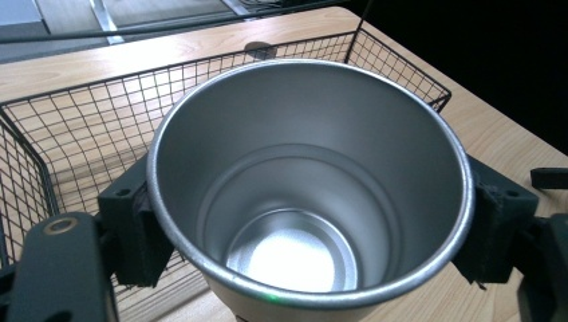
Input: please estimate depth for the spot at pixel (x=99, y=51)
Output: The spot at pixel (x=99, y=51) has a depth from the camera of 380 mm.
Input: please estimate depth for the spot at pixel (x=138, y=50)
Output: The spot at pixel (x=138, y=50) has a depth from the camera of 394 mm.
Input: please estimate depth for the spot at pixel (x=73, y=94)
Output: The spot at pixel (x=73, y=94) has a depth from the camera of 324 mm.
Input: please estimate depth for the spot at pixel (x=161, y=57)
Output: The spot at pixel (x=161, y=57) has a depth from the camera of 391 mm.
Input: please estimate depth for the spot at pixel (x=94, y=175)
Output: The spot at pixel (x=94, y=175) has a depth from the camera of 264 mm.
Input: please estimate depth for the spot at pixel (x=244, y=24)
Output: The spot at pixel (x=244, y=24) has a depth from the camera of 482 mm.
